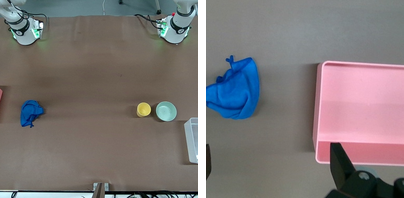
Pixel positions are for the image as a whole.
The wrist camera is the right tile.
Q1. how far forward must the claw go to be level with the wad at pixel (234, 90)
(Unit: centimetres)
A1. Roughly 35.5 cm

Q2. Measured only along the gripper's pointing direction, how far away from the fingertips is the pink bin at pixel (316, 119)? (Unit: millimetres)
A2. Roughly 345 mm

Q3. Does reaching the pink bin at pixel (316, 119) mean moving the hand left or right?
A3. Right

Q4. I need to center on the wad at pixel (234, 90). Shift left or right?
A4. Left

